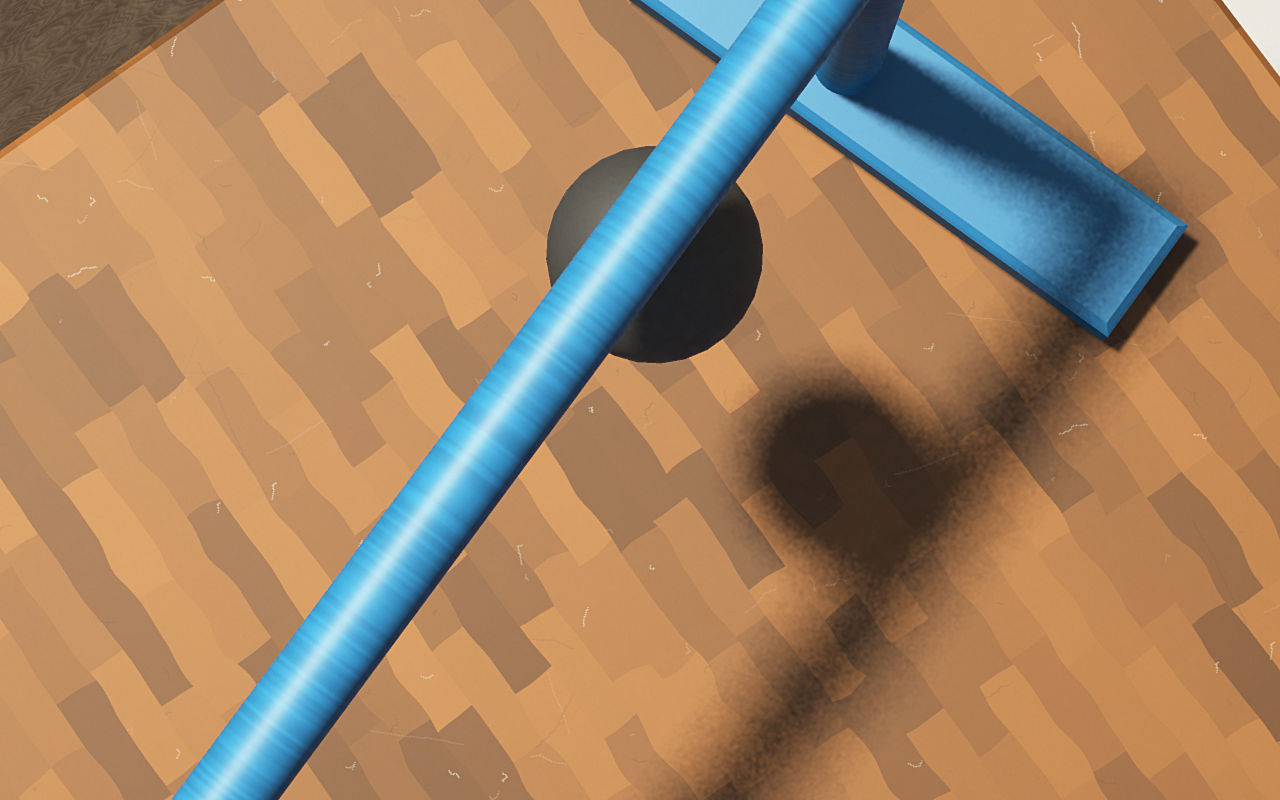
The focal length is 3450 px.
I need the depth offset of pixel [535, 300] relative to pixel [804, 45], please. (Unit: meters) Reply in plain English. The depth offset of pixel [535, 300] relative to pixel [804, 45] is 0.164 metres.
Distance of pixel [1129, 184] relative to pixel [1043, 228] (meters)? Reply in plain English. The distance from pixel [1043, 228] to pixel [1129, 184] is 0.021 metres.
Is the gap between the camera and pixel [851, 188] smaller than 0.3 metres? No.
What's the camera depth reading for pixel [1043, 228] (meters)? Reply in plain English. From the lens, pixel [1043, 228] is about 0.741 metres away.
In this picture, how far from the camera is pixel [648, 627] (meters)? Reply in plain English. Seen from the camera, pixel [648, 627] lies at a depth of 0.744 metres.
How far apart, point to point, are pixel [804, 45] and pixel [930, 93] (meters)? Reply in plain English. From pixel [804, 45] to pixel [930, 93] it is 0.160 metres.
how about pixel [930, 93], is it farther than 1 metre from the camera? No.
